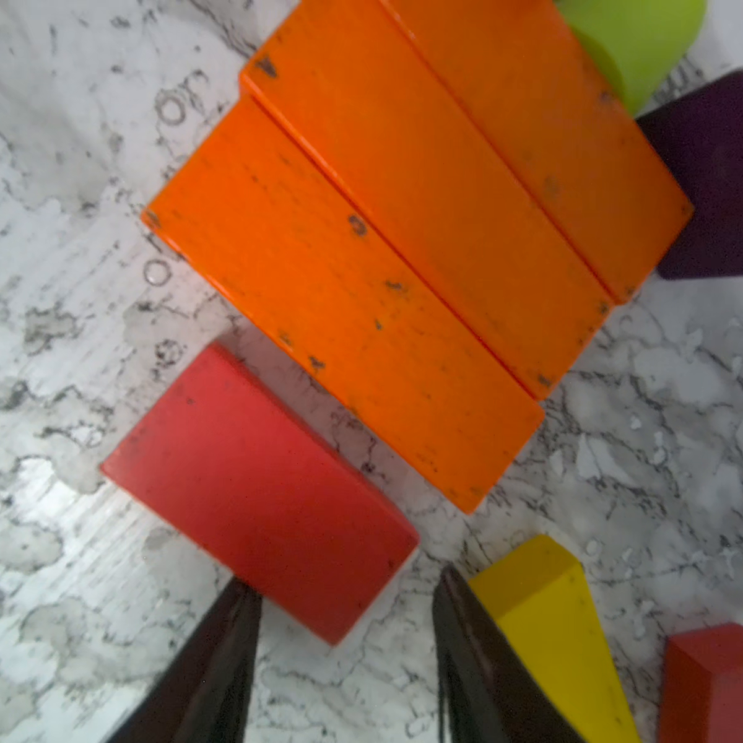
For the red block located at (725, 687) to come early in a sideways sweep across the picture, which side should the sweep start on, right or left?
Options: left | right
right
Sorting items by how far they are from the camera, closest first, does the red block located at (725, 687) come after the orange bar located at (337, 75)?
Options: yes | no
yes
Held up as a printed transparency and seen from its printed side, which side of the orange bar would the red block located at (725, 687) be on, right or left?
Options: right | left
right
